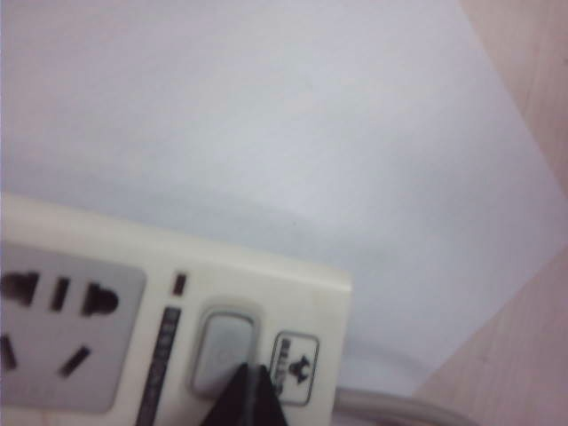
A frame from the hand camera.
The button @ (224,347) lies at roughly 93 millimetres from the camera.
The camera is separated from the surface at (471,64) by 164 millimetres.
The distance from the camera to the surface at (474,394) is 157 millimetres.
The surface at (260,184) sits 134 millimetres from the camera.
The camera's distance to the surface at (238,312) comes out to 94 millimetres.
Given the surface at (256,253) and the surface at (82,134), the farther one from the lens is the surface at (82,134).
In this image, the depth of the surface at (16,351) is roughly 81 millimetres.
